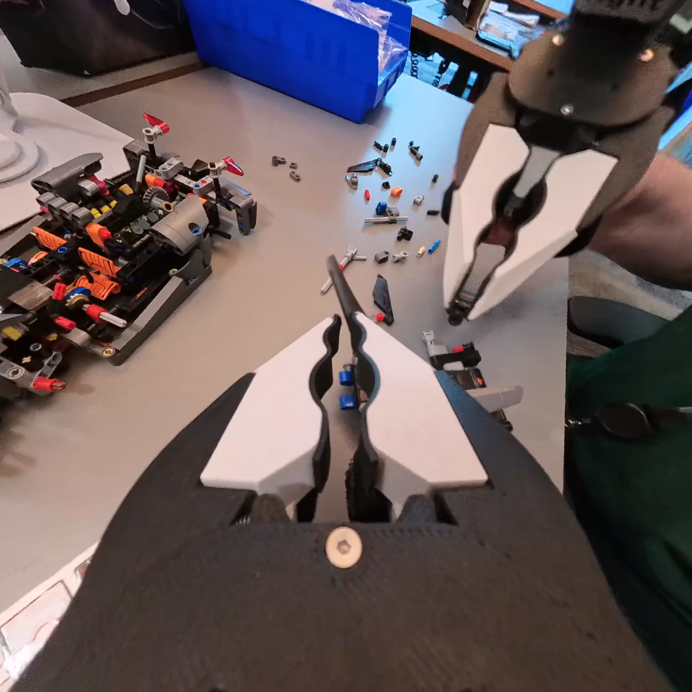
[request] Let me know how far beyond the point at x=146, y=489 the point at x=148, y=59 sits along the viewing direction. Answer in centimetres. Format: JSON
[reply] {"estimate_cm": 34.2}
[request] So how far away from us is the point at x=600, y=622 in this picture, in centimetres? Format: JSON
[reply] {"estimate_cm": 4.4}
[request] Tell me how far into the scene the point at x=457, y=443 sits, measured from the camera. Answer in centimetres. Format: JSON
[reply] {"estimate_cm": 7.2}
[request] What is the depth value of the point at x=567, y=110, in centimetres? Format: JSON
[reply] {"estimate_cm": 14.7}
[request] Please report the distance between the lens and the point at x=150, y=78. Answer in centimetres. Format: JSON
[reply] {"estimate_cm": 38.5}
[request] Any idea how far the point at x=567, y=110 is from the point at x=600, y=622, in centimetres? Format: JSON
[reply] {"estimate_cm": 20.6}
